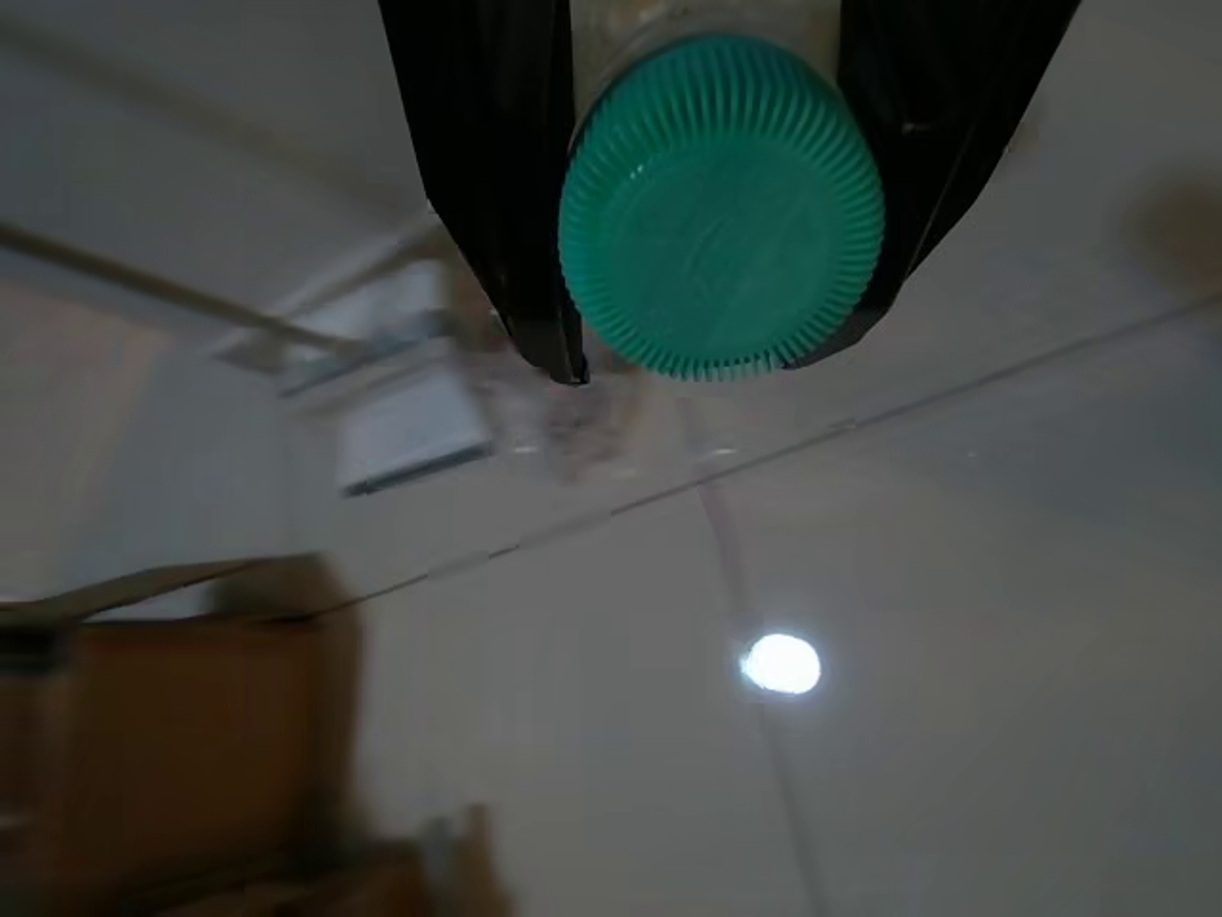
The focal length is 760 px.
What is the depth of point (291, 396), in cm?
86.8
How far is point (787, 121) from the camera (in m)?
0.061
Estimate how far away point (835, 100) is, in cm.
6.3
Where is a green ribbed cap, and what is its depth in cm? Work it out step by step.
Position in the image: (722, 232)
Edge pixels: (560, 206), (883, 206)
Size in pixels = 883 - 560 = 323 px
True size ~ 2.9 cm
Depth = focal length * true size / size in pixels = 760 * 2.9 / 323 = 6.8 cm
